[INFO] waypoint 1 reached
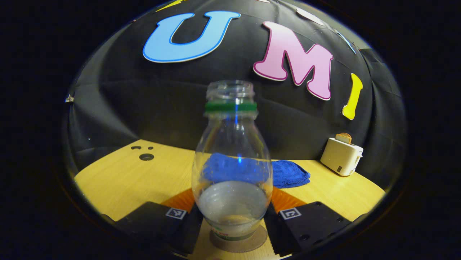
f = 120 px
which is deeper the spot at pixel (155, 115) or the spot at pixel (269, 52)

the spot at pixel (155, 115)

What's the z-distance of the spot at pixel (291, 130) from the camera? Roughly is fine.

400 millimetres

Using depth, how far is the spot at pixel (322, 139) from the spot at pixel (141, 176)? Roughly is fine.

736 millimetres

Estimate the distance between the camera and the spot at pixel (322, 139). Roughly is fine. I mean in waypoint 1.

438 millimetres

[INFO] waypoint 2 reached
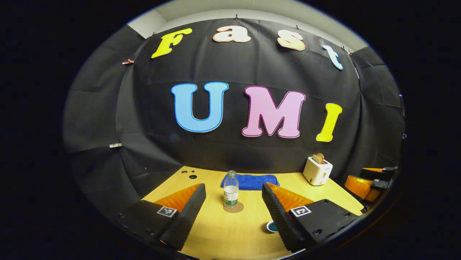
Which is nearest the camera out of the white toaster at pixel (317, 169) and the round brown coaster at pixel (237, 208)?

the round brown coaster

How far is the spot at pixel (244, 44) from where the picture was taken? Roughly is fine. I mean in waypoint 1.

262 millimetres

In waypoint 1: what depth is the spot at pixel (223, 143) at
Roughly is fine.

73 millimetres

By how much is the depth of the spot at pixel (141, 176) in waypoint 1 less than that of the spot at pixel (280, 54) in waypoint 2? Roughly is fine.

285 millimetres

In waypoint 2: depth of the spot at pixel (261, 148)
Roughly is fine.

675 millimetres

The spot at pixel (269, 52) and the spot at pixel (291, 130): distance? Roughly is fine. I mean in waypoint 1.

330 millimetres

